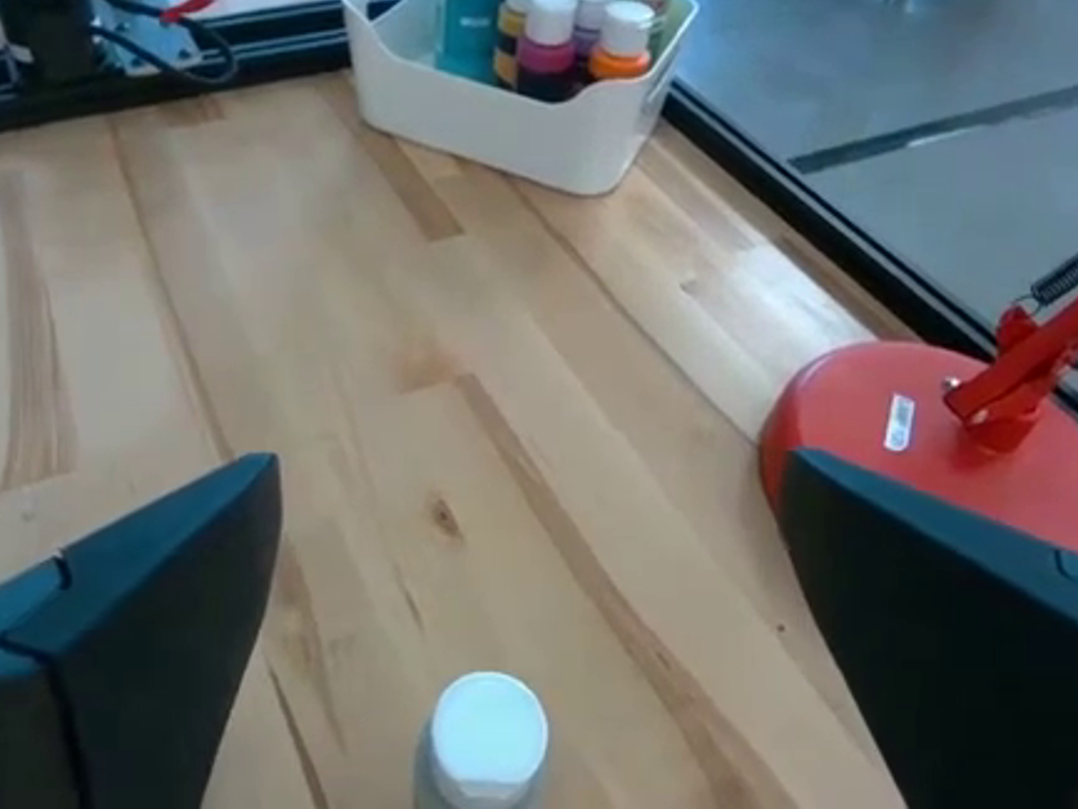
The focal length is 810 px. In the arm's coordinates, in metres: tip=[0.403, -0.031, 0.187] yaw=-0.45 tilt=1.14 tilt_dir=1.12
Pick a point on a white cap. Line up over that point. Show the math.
White cap: pixel (491, 725)
Going straight down, the gripper lands at: (519, 752)
Offset right in the image ≈ -0.006 m
Offset up in the image ≈ 0.006 m
Image right, in the arm's axes = (cos(yaw), sin(yaw)) = (cos(-0.45), sin(-0.45)) = (0.900, -0.435)
Image up, in the arm's axes = (-sin(yaw), cos(yaw)) = (0.435, 0.900)
Move = offset right × image right + offset up × image up = -0.006 × (0.900, -0.435) + 0.006 × (0.435, 0.900) = (-0.003, 0.008) m
Goal = tip + move = (0.403, -0.031) + (-0.003, 0.008) = (0.400, -0.023) m
Distance to move = √((-0.003)² + 0.008²) = 0.009 m
Lined up before the move (within 0.02 m)? 0.009 < 0.02, so yes
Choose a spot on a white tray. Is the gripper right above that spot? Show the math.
White tray: pixel (563, 145)
Going straight down, the gripper lands at: (519, 752)
Offset right in the image ≈ 0.040 m
Offset up in the image ≈ 0.352 m
Image right, in the arm's axes = (cos(yaw), sin(yaw)) = (cos(-0.45), sin(-0.45)) = (0.900, -0.435)
Image up, in the arm's axes = (-sin(yaw), cos(yaw)) = (0.435, 0.900)
Move = offset right × image right + offset up × image up = 0.040 × (0.900, -0.435) + 0.352 × (0.435, 0.900) = (0.189, 0.299) m
Goal = tip + move = (0.403, -0.031) + (0.189, 0.299) = (0.592, 0.268) m
Distance to move = √(0.189² + 0.299²) = 0.354 m
Lined up (within 0.02 m)? 0.354 ≥ 0.02, so no
